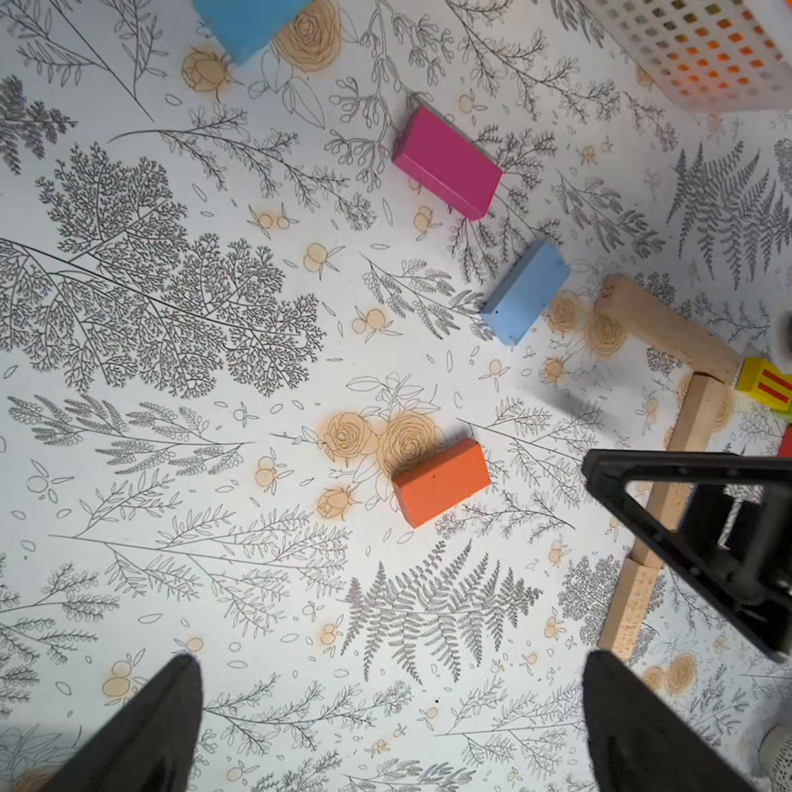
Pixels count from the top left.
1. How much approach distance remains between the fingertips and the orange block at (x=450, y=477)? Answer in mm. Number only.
180
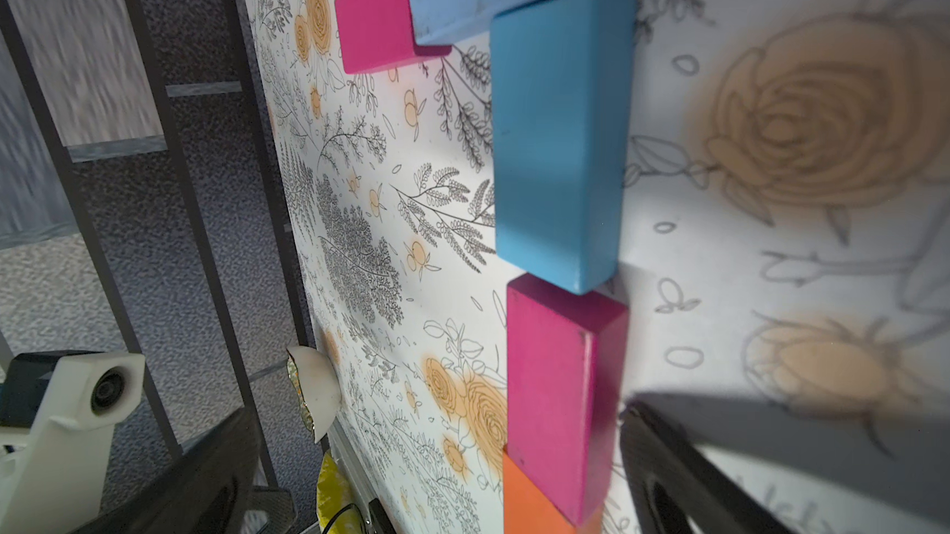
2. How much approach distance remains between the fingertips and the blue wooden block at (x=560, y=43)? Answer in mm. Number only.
22
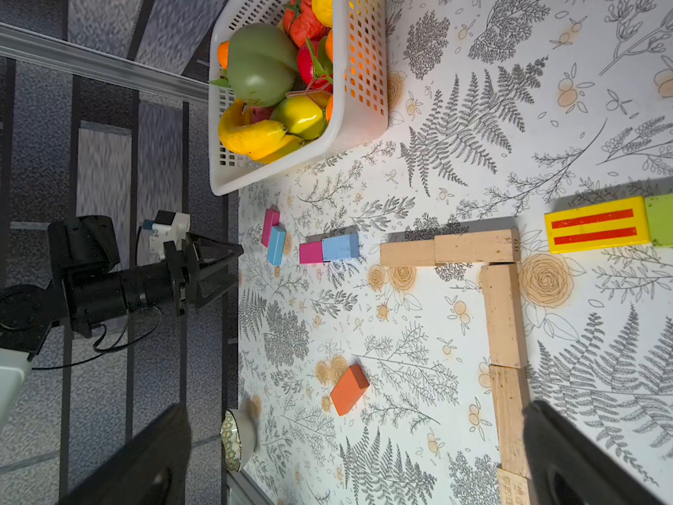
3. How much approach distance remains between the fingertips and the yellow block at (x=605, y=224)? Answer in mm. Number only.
140
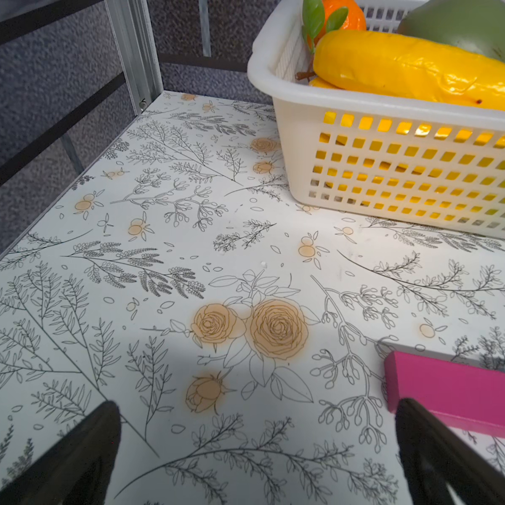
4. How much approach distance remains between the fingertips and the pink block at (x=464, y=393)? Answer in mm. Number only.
38
